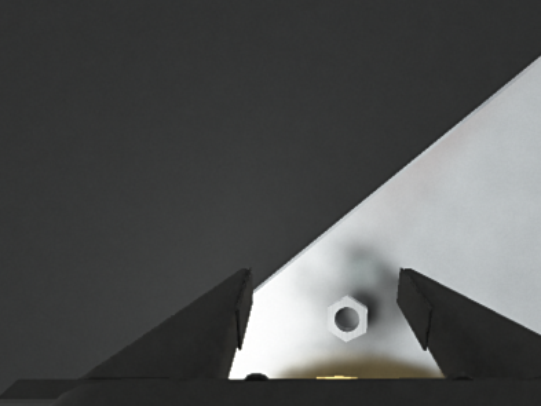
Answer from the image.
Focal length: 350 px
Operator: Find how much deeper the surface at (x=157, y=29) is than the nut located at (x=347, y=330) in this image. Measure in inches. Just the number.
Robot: 45.3
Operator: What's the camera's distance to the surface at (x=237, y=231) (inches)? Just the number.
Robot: 45.2
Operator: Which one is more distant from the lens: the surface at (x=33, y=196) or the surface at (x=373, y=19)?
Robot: surface at (x=33, y=196)
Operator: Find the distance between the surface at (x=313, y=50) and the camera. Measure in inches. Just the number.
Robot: 46.3
